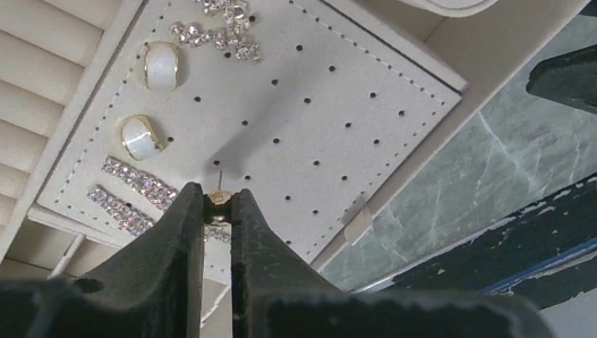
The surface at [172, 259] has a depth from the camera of 3.4 inches.
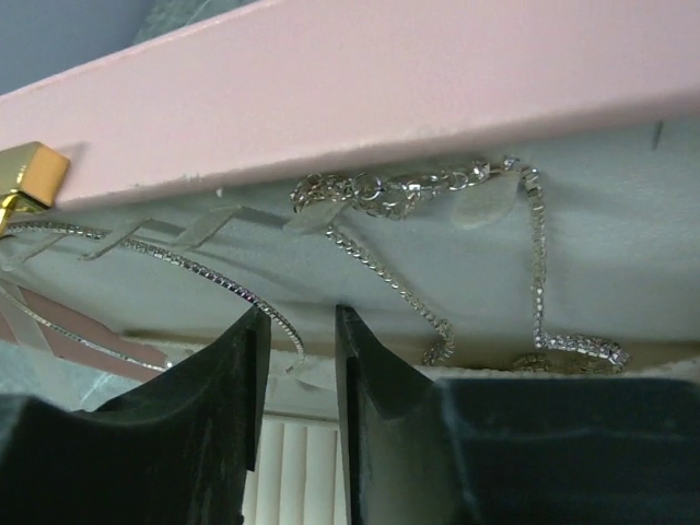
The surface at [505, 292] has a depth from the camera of 4.4 inches.
